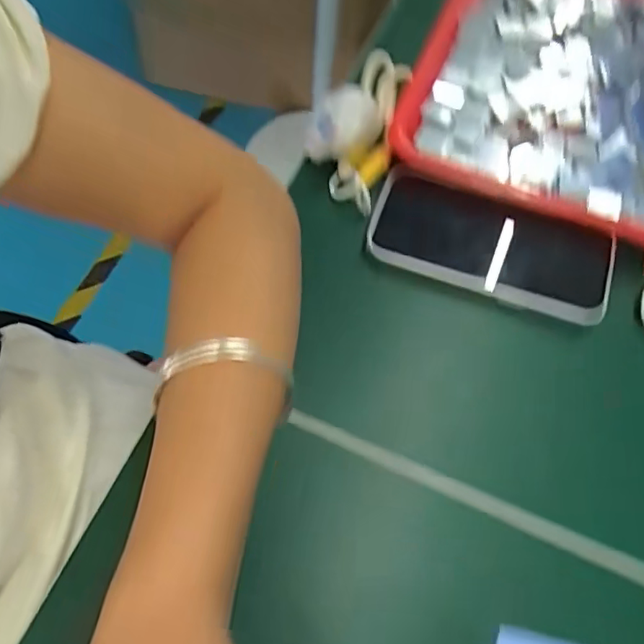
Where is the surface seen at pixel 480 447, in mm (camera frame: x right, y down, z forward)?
(107, 84, 387)

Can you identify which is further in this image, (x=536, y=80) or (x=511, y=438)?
(x=536, y=80)

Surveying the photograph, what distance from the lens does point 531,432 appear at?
1.224 feet

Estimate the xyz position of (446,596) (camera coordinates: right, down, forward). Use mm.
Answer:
(66, 147, 308)

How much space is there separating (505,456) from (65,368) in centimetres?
32.9

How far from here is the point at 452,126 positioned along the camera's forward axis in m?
0.40

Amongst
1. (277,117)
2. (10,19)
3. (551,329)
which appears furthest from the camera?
(277,117)

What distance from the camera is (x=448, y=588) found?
309 millimetres

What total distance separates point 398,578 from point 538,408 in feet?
0.46

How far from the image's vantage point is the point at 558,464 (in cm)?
37.0

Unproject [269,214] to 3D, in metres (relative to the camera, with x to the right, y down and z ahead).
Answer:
(-0.028, -0.057, 0.301)

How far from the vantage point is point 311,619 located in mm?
313

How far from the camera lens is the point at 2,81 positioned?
200mm

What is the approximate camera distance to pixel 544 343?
355mm

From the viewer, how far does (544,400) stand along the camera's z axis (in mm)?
365

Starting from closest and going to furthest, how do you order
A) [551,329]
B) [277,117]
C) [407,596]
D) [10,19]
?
[10,19]
[407,596]
[551,329]
[277,117]

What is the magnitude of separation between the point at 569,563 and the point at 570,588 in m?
0.01

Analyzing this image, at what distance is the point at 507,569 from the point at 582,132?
29.9cm

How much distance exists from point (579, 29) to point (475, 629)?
429 millimetres

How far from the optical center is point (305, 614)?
31.4 cm

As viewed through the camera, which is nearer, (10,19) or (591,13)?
(10,19)

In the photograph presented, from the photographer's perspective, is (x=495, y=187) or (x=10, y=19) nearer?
(x=10, y=19)

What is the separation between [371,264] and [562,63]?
25.1cm
